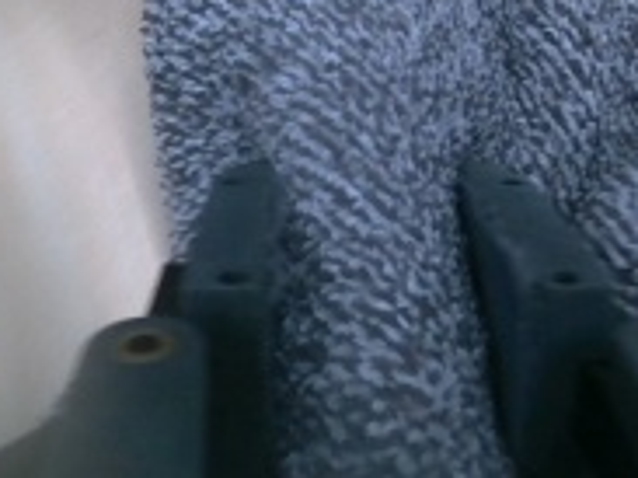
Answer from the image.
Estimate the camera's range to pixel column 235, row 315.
The range from the camera to pixel column 235, row 315 is 7.3cm.
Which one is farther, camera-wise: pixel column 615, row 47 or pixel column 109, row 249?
Of the pair pixel column 615, row 47 and pixel column 109, row 249, the one farther out is pixel column 109, row 249.
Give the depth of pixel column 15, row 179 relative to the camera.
From where the picture was taken, pixel column 15, row 179 is about 14.2cm away.
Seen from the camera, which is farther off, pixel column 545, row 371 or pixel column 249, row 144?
In terms of distance to the camera, between pixel column 545, row 371 and pixel column 249, row 144 the larger belongs to pixel column 249, row 144.
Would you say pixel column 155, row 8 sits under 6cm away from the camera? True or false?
false
